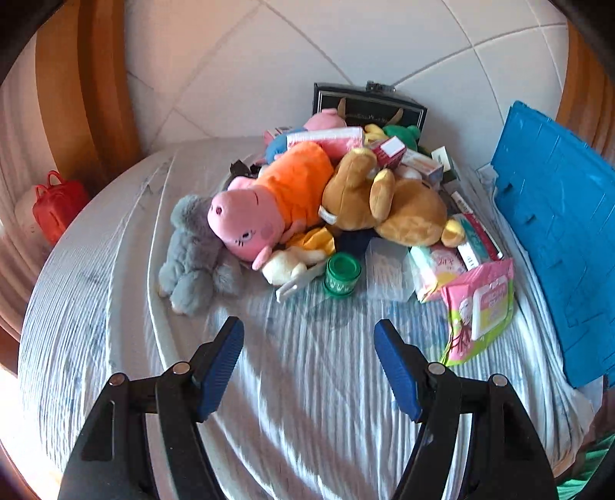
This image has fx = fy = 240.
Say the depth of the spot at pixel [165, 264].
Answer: ~10.6 inches
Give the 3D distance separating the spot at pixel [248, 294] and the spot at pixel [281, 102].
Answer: ~23.1 inches
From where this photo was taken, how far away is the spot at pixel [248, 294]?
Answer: ~11.8 inches
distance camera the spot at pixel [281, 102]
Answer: ~23.3 inches
